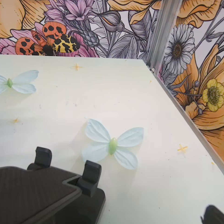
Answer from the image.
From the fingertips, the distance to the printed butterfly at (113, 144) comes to 6.5 in.
